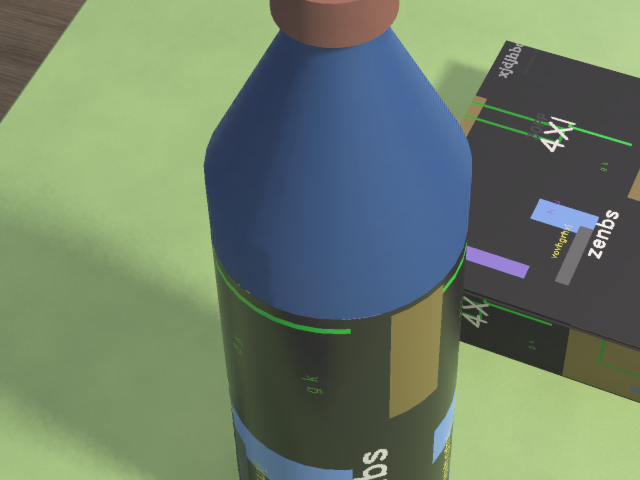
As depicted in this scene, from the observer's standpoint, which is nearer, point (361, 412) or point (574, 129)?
point (361, 412)

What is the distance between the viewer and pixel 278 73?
1.201ft

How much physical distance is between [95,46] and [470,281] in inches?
8.41

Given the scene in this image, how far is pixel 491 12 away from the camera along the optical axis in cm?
66.3

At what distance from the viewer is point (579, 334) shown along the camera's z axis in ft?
1.703

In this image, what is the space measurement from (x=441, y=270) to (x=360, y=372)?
3.7cm

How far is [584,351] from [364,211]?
0.176 m

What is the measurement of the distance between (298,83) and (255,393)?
0.359 feet

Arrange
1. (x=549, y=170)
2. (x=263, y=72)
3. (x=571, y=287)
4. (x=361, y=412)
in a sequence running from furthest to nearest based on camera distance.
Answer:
(x=549, y=170), (x=571, y=287), (x=361, y=412), (x=263, y=72)

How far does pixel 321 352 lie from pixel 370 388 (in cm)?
2.2

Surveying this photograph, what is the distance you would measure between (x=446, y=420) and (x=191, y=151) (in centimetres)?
19.6

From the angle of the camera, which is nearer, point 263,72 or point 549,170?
point 263,72

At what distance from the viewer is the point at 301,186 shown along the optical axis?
371 mm

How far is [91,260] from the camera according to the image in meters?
0.579

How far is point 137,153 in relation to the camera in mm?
614

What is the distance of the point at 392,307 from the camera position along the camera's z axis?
395mm

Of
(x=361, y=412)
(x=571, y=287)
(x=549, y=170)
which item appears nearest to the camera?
(x=361, y=412)

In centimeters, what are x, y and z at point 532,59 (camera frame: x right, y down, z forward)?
(8.2, -7.0, 60.2)

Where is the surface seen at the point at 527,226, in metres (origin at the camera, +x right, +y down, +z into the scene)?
(0.073, -0.005, 0.547)

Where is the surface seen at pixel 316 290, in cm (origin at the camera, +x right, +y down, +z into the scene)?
(-0.1, 1.3, 38.6)

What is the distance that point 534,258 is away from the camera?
21.16 inches

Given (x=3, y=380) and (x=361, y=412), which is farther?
(x=3, y=380)

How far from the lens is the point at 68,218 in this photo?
59.3 centimetres
